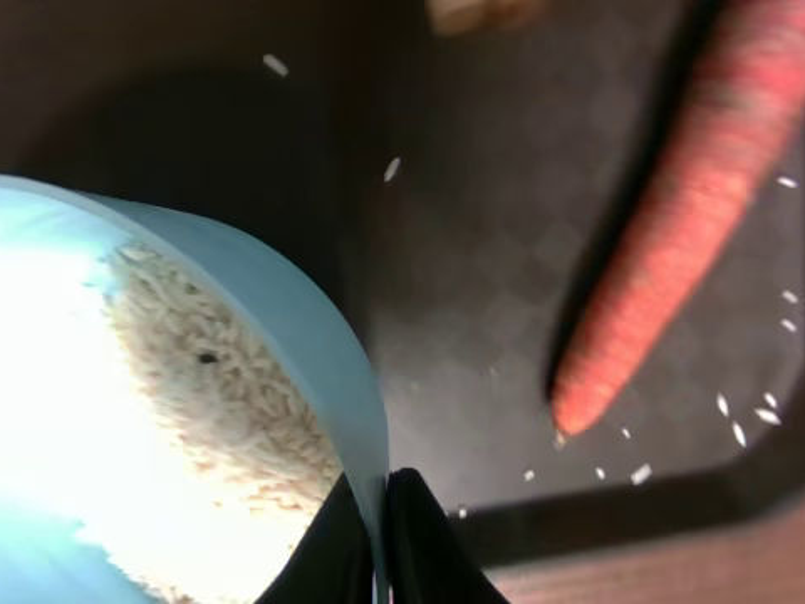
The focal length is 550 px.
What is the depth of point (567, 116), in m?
0.146
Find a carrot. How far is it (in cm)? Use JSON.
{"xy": [760, 72], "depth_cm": 12.3}
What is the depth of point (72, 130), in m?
0.136
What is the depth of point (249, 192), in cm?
14.2
